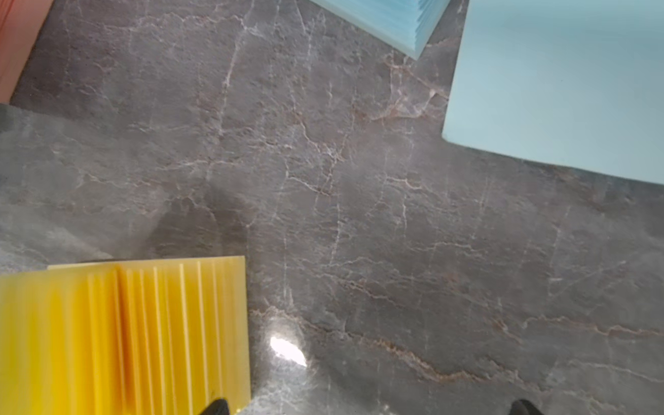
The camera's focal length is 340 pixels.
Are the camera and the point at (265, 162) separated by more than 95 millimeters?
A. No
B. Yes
B
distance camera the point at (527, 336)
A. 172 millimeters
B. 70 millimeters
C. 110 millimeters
C
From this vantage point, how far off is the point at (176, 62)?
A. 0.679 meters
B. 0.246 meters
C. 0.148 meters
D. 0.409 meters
C
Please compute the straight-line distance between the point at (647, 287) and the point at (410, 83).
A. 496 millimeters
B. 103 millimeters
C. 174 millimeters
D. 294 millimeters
B
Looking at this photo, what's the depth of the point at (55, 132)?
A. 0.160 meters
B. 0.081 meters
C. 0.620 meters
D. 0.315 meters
A
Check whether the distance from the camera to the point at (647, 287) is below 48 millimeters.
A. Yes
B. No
B
